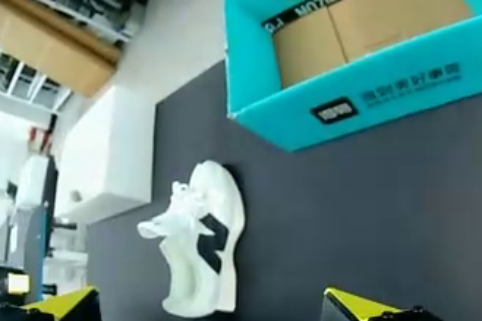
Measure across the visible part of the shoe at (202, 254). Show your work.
True size ≈ 24.5 cm
Endpoints: (180, 184), (221, 311)
Apparent size = √((221 - 180)² + (311 - 184)²) = 133 px
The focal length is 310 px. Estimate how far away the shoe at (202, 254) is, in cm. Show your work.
Depth = focal length · true size / apparent size = 310 · 24.5 / 133 = 57.1 cm
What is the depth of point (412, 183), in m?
0.360
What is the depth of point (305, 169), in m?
0.492
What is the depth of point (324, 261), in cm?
43.1
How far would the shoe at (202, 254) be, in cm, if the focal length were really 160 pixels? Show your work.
Depth = focal length · true size / apparent size = 160 · 24.5 / 133 = 29.5 cm
